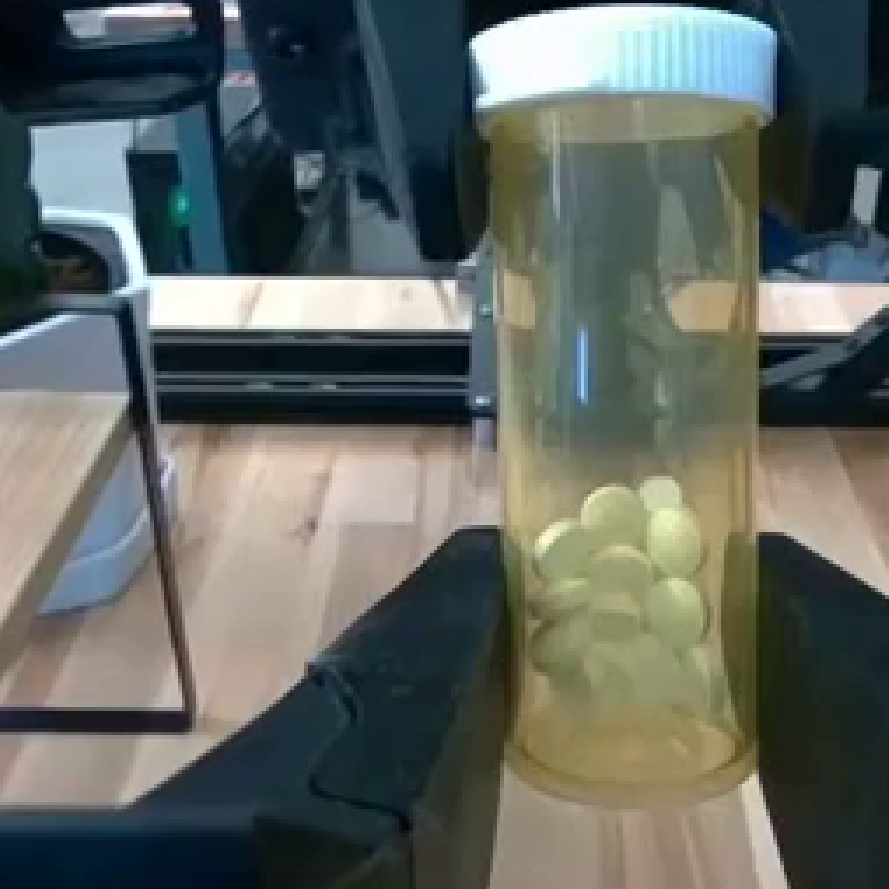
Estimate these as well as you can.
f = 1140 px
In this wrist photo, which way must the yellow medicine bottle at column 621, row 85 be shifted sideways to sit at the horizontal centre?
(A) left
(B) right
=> A
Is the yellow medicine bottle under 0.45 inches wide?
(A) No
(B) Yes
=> A
